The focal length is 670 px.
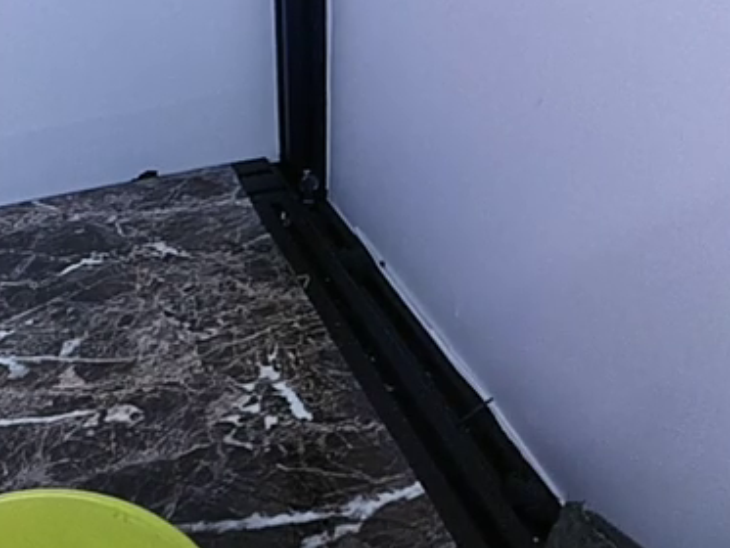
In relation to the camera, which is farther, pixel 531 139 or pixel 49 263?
pixel 49 263

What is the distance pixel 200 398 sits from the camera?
28.7 centimetres

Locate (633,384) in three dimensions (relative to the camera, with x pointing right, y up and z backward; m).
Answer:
(0.105, -0.044, -0.246)

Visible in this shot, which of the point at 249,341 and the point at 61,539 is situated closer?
the point at 61,539

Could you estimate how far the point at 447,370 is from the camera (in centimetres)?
35.3

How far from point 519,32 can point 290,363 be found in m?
0.179

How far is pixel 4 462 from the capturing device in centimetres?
24.4

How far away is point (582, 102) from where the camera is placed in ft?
0.791

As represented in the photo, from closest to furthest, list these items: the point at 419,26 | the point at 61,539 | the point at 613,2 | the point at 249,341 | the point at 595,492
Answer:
the point at 61,539, the point at 613,2, the point at 595,492, the point at 249,341, the point at 419,26

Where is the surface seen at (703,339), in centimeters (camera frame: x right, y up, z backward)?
(11.5, -2.3, -20.9)

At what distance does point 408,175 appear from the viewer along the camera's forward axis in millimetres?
392

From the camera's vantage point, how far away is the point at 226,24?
0.450 metres

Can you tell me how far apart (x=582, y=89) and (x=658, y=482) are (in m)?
0.152

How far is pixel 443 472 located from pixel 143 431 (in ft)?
0.423

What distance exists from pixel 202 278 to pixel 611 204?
218 mm

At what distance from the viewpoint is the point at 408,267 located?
41.6 cm

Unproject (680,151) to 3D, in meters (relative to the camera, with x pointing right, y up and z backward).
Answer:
(0.104, 0.038, -0.202)

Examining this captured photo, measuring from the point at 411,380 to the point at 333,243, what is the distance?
6.32 inches

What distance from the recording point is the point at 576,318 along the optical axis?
27.3cm

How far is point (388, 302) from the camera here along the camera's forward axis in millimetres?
404

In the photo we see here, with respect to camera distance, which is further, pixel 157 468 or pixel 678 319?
pixel 157 468

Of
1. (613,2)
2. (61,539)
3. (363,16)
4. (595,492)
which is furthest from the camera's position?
(363,16)
